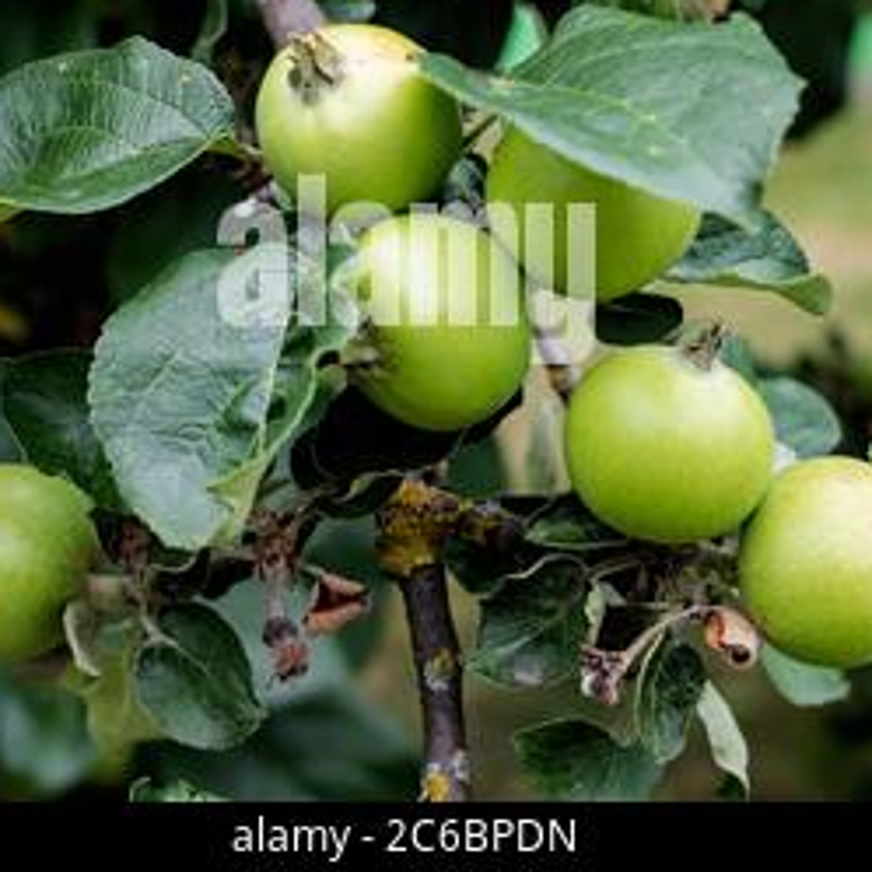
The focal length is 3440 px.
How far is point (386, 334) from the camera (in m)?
0.75
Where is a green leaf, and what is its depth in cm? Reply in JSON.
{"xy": [33, 159], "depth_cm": 78.8}
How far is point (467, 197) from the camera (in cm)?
79.8
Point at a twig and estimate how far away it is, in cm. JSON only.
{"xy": [428, 628], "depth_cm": 80.5}
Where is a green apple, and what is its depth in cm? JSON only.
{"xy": [558, 222], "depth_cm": 75.0}
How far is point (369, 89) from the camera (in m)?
0.76
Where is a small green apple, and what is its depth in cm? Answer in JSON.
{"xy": [439, 320], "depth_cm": 74.3}
